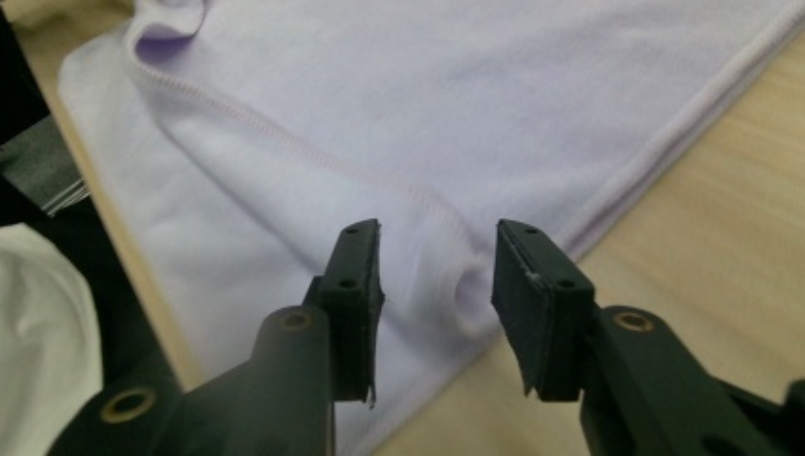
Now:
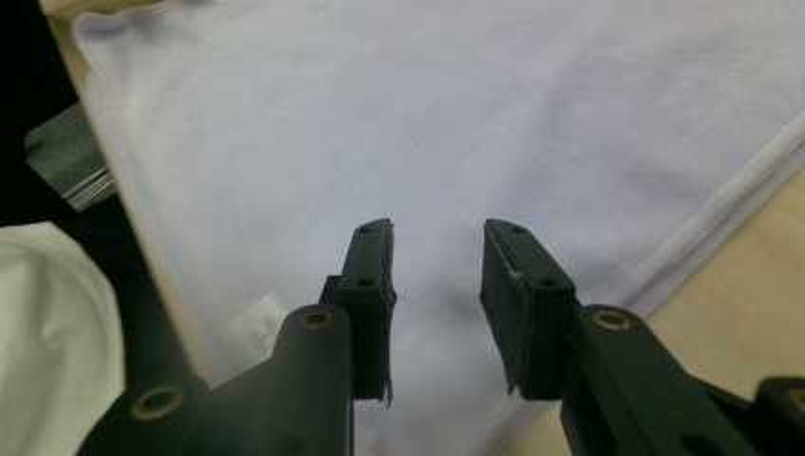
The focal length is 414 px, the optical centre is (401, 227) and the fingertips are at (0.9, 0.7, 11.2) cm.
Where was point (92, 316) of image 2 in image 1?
[68, 311]
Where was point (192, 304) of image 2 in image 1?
[170, 301]
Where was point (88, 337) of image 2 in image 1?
[64, 330]
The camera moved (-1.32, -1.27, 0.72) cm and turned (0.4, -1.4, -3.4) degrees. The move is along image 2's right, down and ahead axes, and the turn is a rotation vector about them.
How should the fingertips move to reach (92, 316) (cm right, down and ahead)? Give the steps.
In image 1: (68, 311)
Lens distortion: small
Without the rotation = (68, 311) rotated by (-0.4, 1.4, 3.4) degrees = (80, 293)
Disparity in y = 293 - 316 = -23 px
Pixels from centre = 293 - 227 = 66 px
Depth = (focal length × move down - pixels from centre × move ahead) / disparity = (414 × (-1.27) - 66 × 0.72) / (-23) = (-525.78 - 47.52) / (-23) = -573.3 / (-23) = 24.9 cm
Right of the camera ≈ -18.8 cm
Down from the camera ≈ 5.4 cm
From the fingertips = (right, down, depth) - fingertips = (-18.8, 5.4, 24.9) - (0.9, 0.7, 11.2) = (-19.7, 4.7, 13.7) cm
Would closing now pinch that exact spot? no
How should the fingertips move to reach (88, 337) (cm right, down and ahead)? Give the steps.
In image 1: (64, 330)
Lens distortion: small
Without the rotation = (64, 330) rotated by (-0.4, 1.4, 3.4) degrees = (75, 312)
Disparity in y = 312 - 337 = -25 px
Pixels from centre = 312 - 227 = 85 px
Depth = (focal length × move down - pixels from centre × move ahead) / disparity = (414 × (-1.27) - 85 × 0.72) / (-25) = (-525.78 - 61.2) / (-25) = -586.98 / (-25) = 23.5 cm
Right of the camera ≈ -18.0 cm
Down from the camera ≈ 6.3 cm
From the fingertips = (right, down, depth) - fingertips = (-18.0, 6.3, 23.5) - (0.9, 0.7, 11.2) = (-18.9, 5.6, 12.3) cm
Would closing now pinch that exact spot? no
